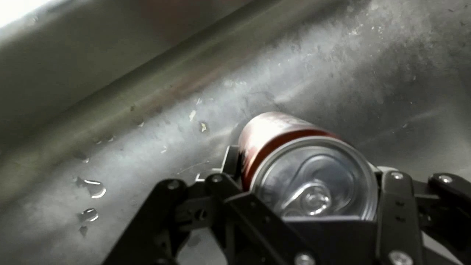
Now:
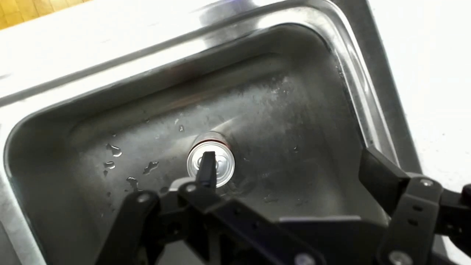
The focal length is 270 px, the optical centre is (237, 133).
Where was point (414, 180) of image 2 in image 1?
on the gripper
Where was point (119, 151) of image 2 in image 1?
[101, 188]
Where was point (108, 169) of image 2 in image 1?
[87, 223]
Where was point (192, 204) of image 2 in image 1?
on the gripper
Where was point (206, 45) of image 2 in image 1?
out of view
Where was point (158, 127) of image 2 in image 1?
[161, 132]
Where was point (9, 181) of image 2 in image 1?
out of view
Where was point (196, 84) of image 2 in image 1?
[215, 41]
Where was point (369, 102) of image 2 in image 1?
out of view
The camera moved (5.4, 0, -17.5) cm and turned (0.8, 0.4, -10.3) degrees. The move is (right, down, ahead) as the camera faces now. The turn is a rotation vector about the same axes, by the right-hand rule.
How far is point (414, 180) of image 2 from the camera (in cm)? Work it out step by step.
In image 1: it moves with the camera, so can't triangulate
Depth by eye: about 12.3 cm
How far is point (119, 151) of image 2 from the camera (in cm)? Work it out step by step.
In image 1: (101, 188)
Lens distortion: small
Without the rotation = (101, 188) rotated by (-0.8, -0.4, 10.3) degrees = (90, 167)
Shift in x = 90 - 119 = -29 px
Pixels from centre = 90 - 237 = -147 px
Depth = (focal length * move right - pixels from centre * move ahead) / shift = (270 * 5.4 - (-147) * (-17.5)) / (-29) = (1458 - 2572.5) / (-29) = -1114.5 / (-29) = 38.4 cm
